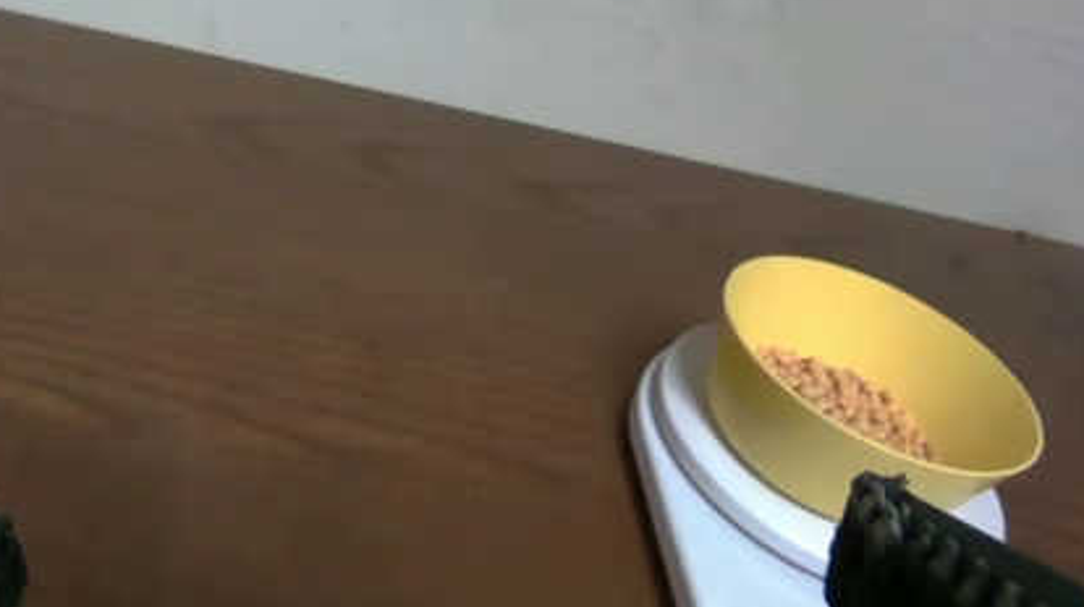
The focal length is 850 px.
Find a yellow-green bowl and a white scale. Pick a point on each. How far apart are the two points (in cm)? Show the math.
Yellow-green bowl: at (810, 307), depth ≈ 37.1 cm
White scale: at (747, 542), depth ≈ 30.2 cm
Offset in the image plane ≈ 9.5 cm
Depth offset = 37.1 − 30.2 = 6.9 cm
Distance = √(offset in the image plane² + depth offset²) = √(9.5² + 6.9²) = 11.7 cm
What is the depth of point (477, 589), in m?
0.286
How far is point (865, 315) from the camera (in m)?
0.367
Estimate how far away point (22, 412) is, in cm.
29.7
